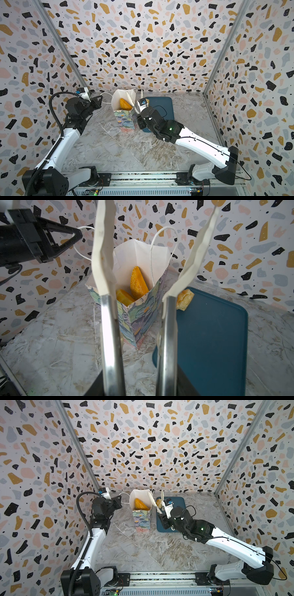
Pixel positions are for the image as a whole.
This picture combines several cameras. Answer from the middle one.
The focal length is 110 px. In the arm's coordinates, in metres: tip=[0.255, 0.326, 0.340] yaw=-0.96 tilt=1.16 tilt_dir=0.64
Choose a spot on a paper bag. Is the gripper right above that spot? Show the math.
Paper bag: pixel (144, 317)
Going straight down, the gripper lands at: (148, 385)
Offset right in the picture: about 0.002 m
Offset up in the picture: about 0.117 m
Picture right, in the arm's axes = (cos(yaw), sin(yaw)) = (cos(-0.96), sin(-0.96)) = (0.574, -0.819)
Picture up, in the arm's axes = (-sin(yaw), cos(yaw)) = (0.819, 0.574)
Move = offset right * picture right + offset up * picture up = 0.002 * (0.574, -0.819) + 0.117 * (0.819, 0.574) = (0.097, 0.066) m
Target = tip + move = (0.255, 0.326) + (0.097, 0.066) = (0.352, 0.392) m
Distance to move = sqrt(0.097^2 + 0.066^2) = 0.117 m
Lined up (within 0.02 m)? 0.117 >= 0.02, so no
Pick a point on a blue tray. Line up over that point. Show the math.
Blue tray: pixel (216, 336)
Going straight down, the gripper lands at: (148, 385)
Offset right in the picture: about 0.262 m
Offset up in the picture: about 0.133 m
Picture right, in the arm's axes = (cos(yaw), sin(yaw)) = (cos(-0.96), sin(-0.96)) = (0.574, -0.819)
Picture up, in the arm's axes = (-sin(yaw), cos(yaw)) = (0.819, 0.574)
Move = offset right * picture right + offset up * picture up = 0.262 * (0.574, -0.819) + 0.133 * (0.819, 0.574) = (0.259, -0.138) m
Target = tip + move = (0.255, 0.326) + (0.259, -0.138) = (0.514, 0.188) m
Distance to move = sqrt(0.259^2 + (-0.138)^2) = 0.293 m
Lined up before the move (within 0.02 m)? 0.293 >= 0.02, so no
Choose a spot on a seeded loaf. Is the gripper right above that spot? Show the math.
Seeded loaf: pixel (138, 282)
Going straight down, the gripper lands at: (148, 385)
Offset right in the picture: about -0.015 m
Offset up in the picture: about 0.246 m
Picture right, in the arm's axes = (cos(yaw), sin(yaw)) = (cos(-0.96), sin(-0.96)) = (0.574, -0.819)
Picture up, in the arm's axes = (-sin(yaw), cos(yaw)) = (0.819, 0.574)
Move = offset right * picture right + offset up * picture up = -0.015 * (0.574, -0.819) + 0.246 * (0.819, 0.574) = (0.193, 0.153) m
Target = tip + move = (0.255, 0.326) + (0.193, 0.153) = (0.448, 0.479) m
Distance to move = sqrt(0.193^2 + 0.153^2) = 0.246 m
Lined up (within 0.02 m)? 0.246 >= 0.02, so no
